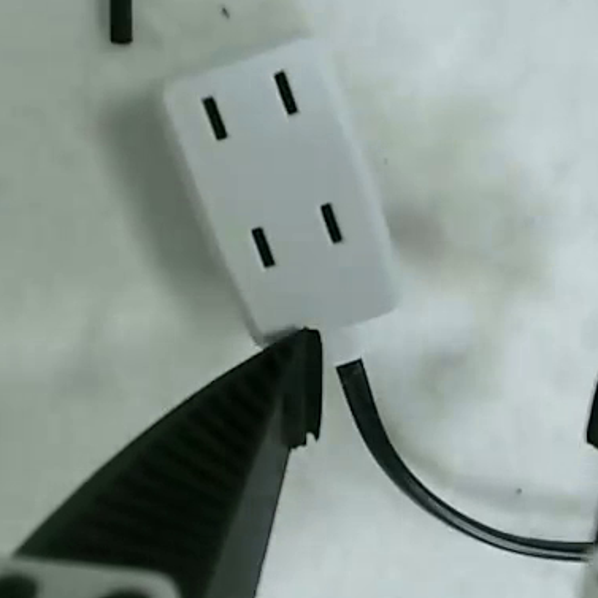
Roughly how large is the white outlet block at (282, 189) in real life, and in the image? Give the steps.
Actual span ≈ 4.5 cm
Opposite edges: (238, 62), (330, 325)
Span in pixels = √((330 − 238)² + (325 − 62)²) = 279 px
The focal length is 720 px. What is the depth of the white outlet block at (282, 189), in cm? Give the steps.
Depth = focal length × actual span ÷ span in pixels = 720 × 4.5 ÷ 279 = 11.6 cm
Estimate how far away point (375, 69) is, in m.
0.13
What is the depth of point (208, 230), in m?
0.12
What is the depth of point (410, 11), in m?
0.13
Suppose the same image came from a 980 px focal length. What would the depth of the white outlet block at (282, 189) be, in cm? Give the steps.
Depth = focal length × actual span ÷ span in pixels = 980 × 4.5 ÷ 279 = 15.8 cm
